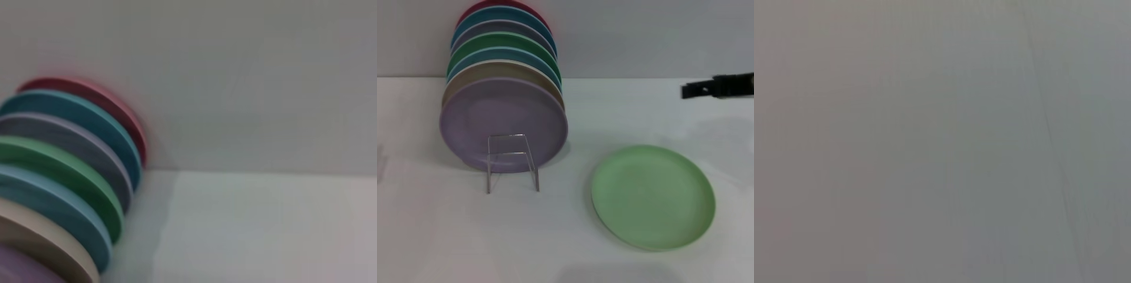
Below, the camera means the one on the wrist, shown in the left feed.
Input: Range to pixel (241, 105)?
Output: 0.398 meters
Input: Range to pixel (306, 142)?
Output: 0.428 meters
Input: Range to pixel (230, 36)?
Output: 0.338 meters
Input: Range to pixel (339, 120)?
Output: 0.398 meters
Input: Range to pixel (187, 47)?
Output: 0.352 meters
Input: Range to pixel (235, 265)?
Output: 0.386 meters
